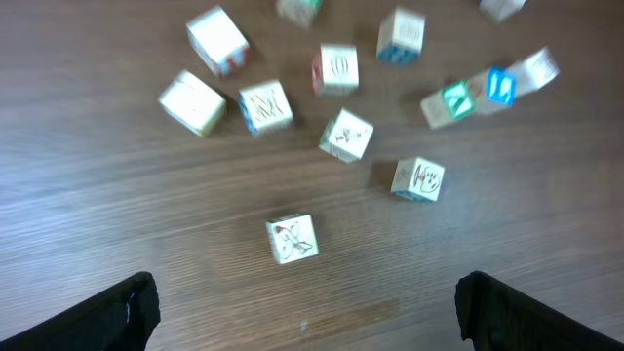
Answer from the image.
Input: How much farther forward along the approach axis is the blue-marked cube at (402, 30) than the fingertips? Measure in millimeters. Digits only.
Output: 220
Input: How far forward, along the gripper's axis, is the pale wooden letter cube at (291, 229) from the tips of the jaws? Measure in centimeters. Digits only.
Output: 11.8
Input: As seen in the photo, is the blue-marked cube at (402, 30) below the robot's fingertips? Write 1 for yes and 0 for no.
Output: 0
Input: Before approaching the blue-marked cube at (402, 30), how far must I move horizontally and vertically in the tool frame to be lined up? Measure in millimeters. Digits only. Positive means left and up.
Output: [-75, 66]
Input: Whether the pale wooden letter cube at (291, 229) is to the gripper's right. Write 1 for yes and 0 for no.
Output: 0
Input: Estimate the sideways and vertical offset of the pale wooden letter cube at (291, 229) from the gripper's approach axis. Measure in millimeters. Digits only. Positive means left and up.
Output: [15, -63]
